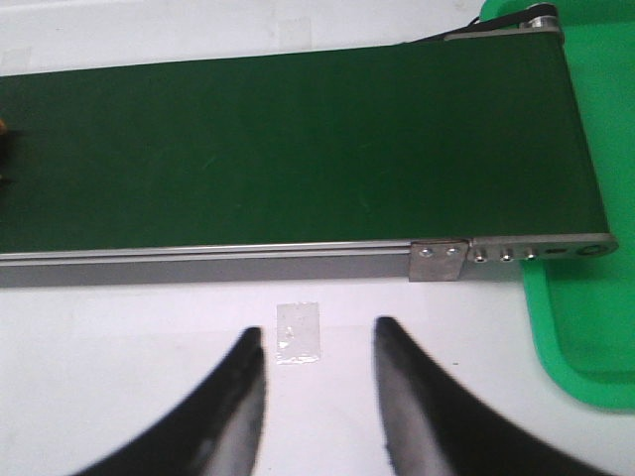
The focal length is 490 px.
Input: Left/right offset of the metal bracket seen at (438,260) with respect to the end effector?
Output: 2.9 in to the right
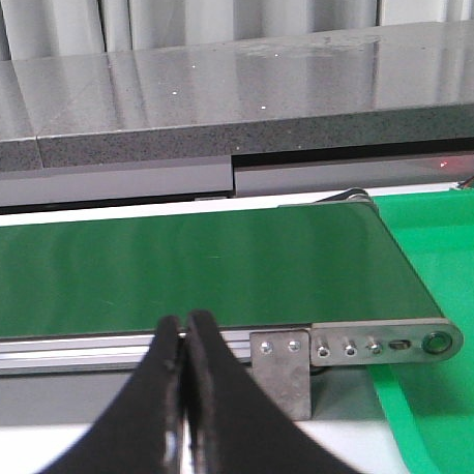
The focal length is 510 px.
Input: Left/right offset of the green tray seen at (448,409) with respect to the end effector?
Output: 6.3 in to the right
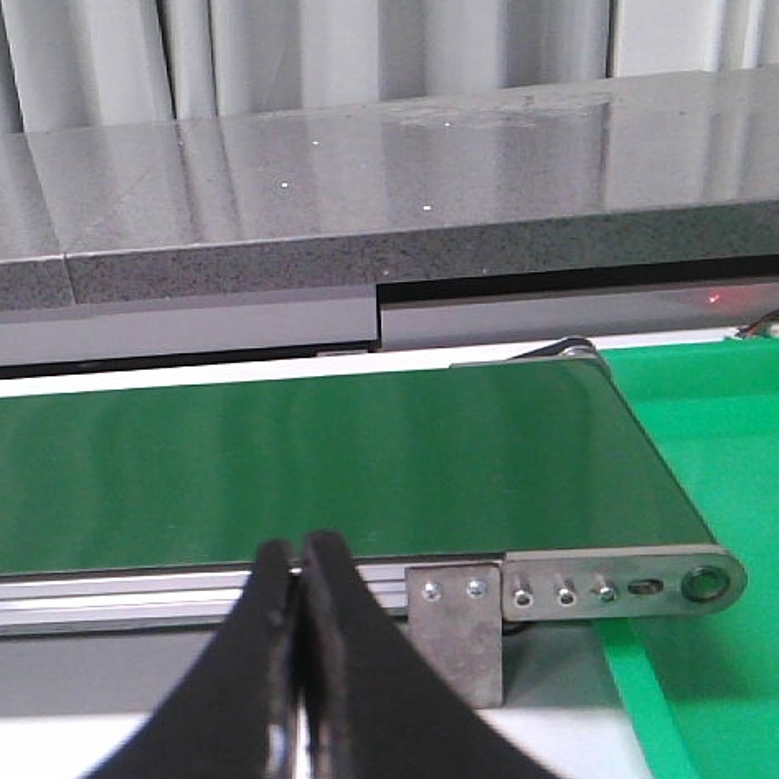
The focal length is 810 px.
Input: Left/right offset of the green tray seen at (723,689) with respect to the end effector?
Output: 6.3 in to the right
